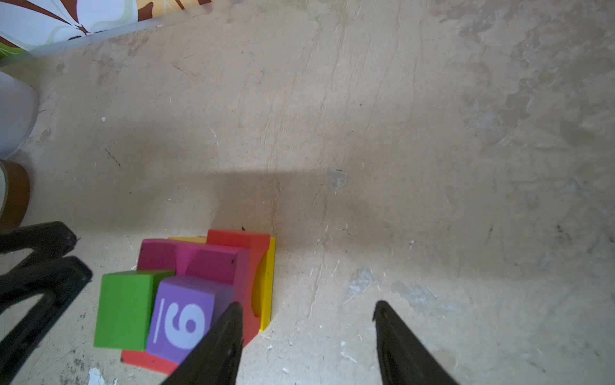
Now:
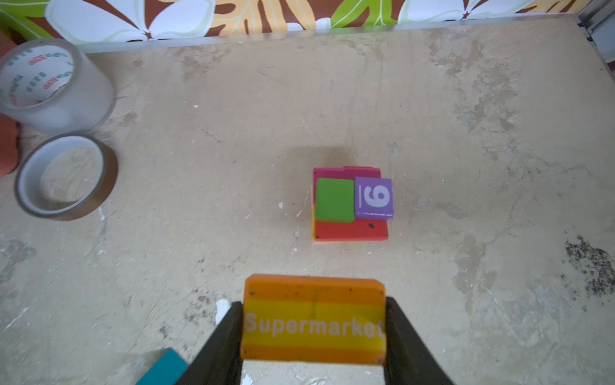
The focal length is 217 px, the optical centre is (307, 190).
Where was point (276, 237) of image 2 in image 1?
hidden
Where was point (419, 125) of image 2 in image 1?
[388, 138]
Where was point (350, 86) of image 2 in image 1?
[288, 75]
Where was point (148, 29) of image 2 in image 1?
[78, 22]
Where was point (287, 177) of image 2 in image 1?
[183, 218]
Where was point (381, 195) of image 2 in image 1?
[190, 325]
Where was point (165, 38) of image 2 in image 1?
[101, 30]
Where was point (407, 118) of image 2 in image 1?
[369, 126]
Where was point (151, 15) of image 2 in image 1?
[71, 7]
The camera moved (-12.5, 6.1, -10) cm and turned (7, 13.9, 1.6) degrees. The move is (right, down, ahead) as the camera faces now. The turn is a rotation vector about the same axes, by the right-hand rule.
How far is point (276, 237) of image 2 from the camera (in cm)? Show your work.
In image 1: hidden, so can't triangulate
Depth by eye: about 23.2 cm
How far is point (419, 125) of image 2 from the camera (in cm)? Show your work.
In image 1: (388, 138)
Lens distortion: small
Corrected for the turn = (388, 138) rotated by (-7, -13.9, -1.6) degrees = (330, 166)
Shift in x = 330 - 419 = -89 px
Pixels from centre = 330 - 307 = 23 px
Depth = (focal length * move right - pixels from centre * move ahead) / shift = (217 * (-12.5) - 23 * (-10)) / (-89) = (-2712.5 - (-230)) / (-89) = -2482.5 / (-89) = 27.9 cm
